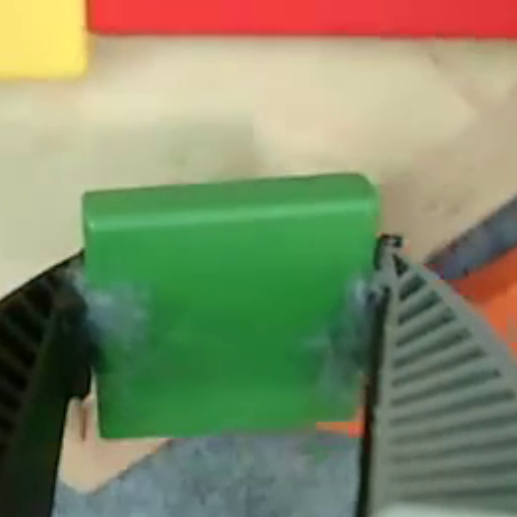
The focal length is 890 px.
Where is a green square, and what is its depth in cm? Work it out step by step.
Pixel: (222, 282)
Endpoints: (91, 313), (352, 300)
Size in the image = √((352 - 91)² + (313 - 300)²) = 261 px
Real size ≈ 3.3 cm
Distance from the camera = focal length · real size / size in the image = 890 · 3.3 / 261 = 11.3 cm
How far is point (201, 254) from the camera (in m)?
0.11
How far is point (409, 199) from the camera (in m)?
0.12
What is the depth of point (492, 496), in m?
0.08
